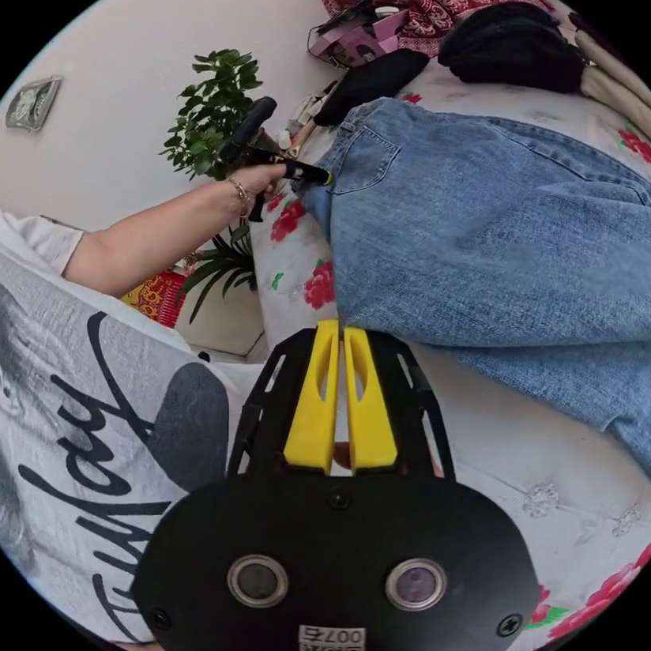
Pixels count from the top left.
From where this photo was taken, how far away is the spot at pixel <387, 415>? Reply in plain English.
The camera is separated from the spot at pixel <387, 415> by 7.0 centimetres.
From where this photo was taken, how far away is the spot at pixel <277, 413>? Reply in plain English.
The camera is separated from the spot at pixel <277, 413> by 7.2 centimetres.
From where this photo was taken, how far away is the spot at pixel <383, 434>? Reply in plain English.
The camera is separated from the spot at pixel <383, 434> by 6.4 centimetres.
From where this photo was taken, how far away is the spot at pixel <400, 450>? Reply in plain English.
The camera is separated from the spot at pixel <400, 450> by 5.9 centimetres.
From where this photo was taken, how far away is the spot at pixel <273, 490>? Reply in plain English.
The camera is separated from the spot at pixel <273, 490> by 4.6 centimetres.
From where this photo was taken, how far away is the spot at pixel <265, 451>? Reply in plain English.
The camera is separated from the spot at pixel <265, 451> by 6.1 centimetres.
